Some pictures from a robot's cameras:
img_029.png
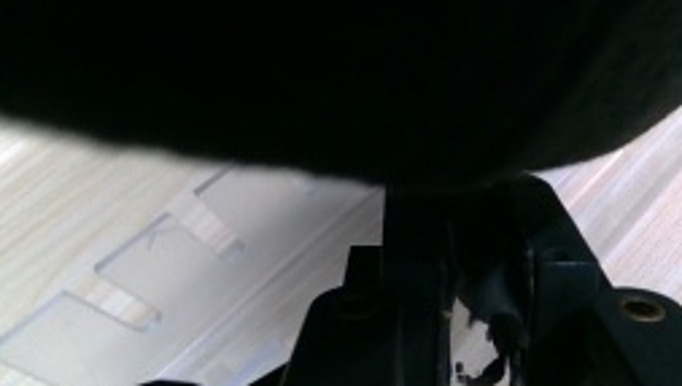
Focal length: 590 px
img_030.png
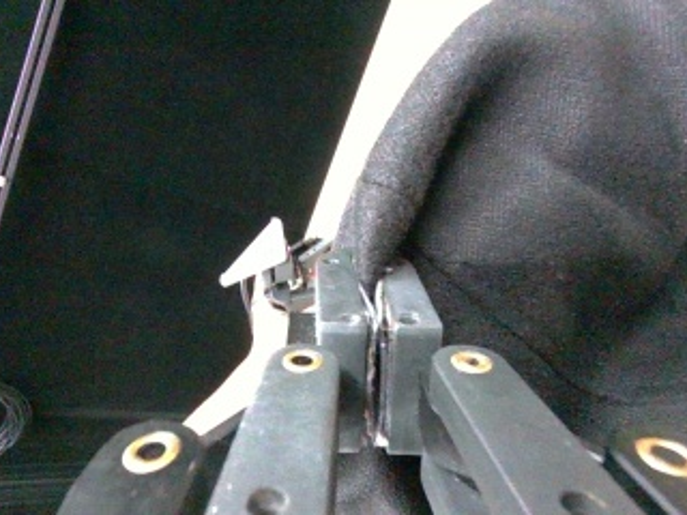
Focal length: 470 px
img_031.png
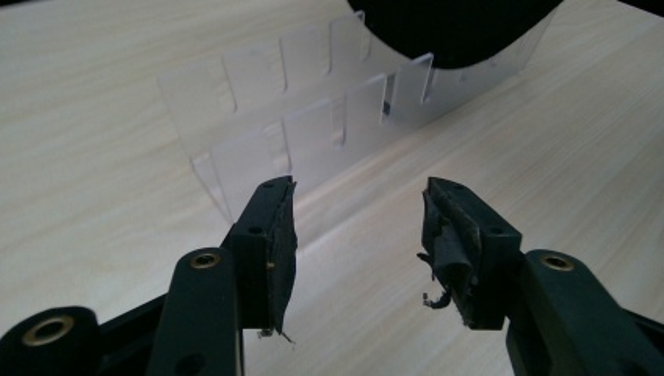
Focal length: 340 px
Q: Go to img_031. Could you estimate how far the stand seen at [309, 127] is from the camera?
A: 17.8 centimeters
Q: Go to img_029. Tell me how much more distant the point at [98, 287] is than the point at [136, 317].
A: 6.7 centimeters
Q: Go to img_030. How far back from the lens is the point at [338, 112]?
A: 132.6 centimeters
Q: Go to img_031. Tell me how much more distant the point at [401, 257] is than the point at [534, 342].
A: 13.5 centimeters
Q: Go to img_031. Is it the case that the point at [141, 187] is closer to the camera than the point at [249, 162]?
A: no
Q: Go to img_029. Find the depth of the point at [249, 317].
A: 25.2 centimeters
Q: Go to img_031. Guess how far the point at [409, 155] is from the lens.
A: 25.1 centimeters
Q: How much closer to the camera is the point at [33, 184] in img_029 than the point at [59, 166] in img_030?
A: 69.6 centimeters
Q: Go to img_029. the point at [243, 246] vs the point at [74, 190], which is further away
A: the point at [74, 190]
